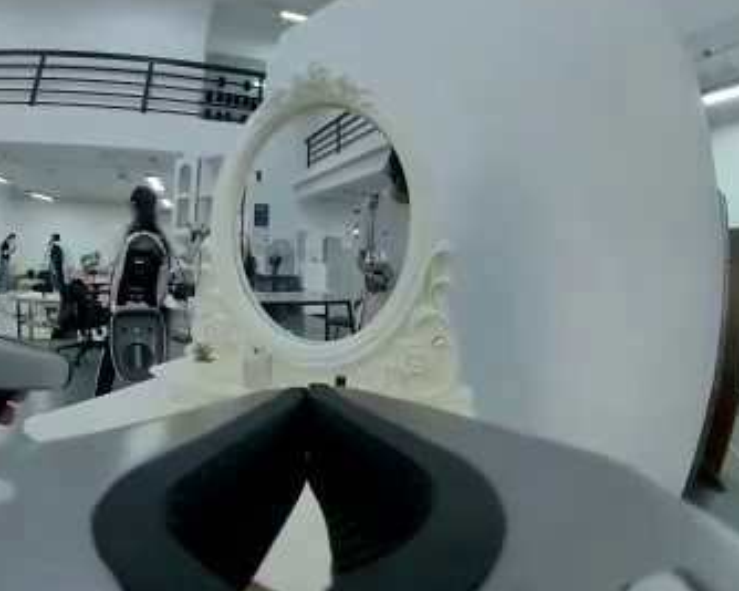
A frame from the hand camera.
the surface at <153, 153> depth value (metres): 3.26
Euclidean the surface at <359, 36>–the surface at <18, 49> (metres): 4.65
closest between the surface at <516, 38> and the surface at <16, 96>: surface at <516, 38>
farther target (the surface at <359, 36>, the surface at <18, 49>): surface at <18, 49>
